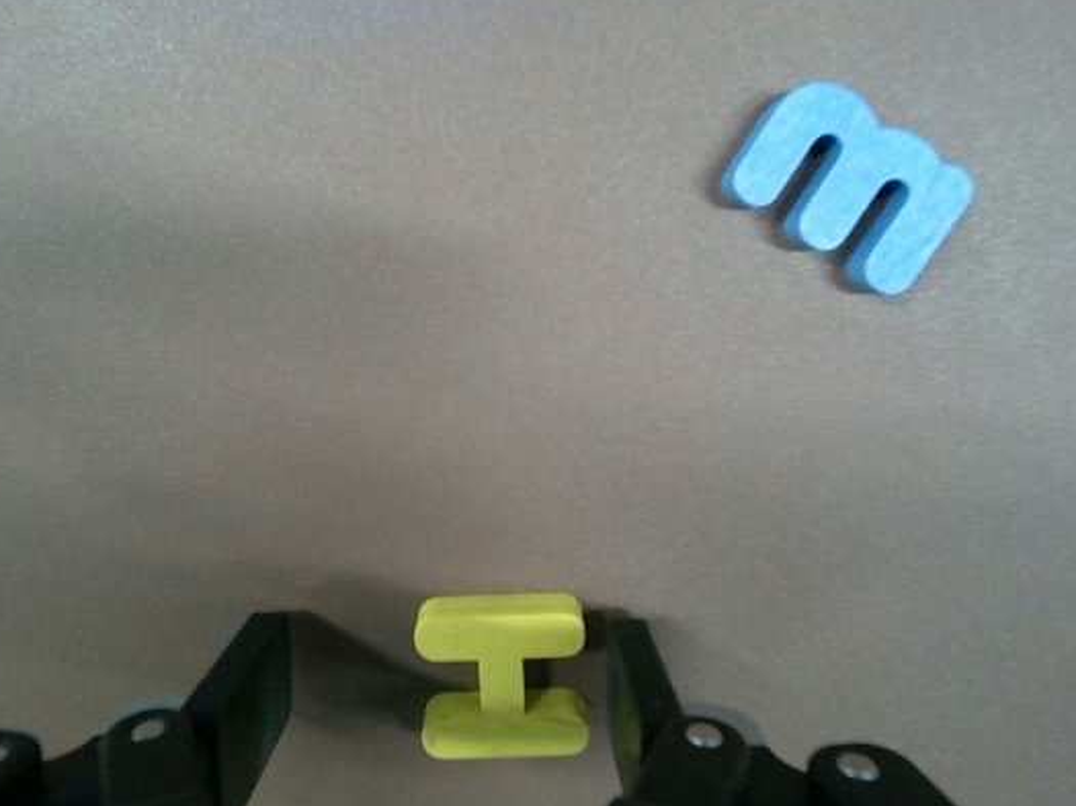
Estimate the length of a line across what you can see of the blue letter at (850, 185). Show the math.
True size: about 3.7 cm
Endpoints: (758, 124), (940, 245)
Apparent size = sqrt((940 - 758)^2 + (245 - 124)^2) = 219 px
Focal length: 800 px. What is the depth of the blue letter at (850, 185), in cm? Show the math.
Depth = focal length * true size / apparent size = 800 * 3.7 / 219 = 13.5 cm
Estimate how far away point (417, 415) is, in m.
0.146
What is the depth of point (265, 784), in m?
0.159
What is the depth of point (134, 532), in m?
0.151
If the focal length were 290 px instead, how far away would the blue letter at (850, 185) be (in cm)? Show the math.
Depth = focal length * true size / apparent size = 290 * 3.7 / 219 = 4.9 cm
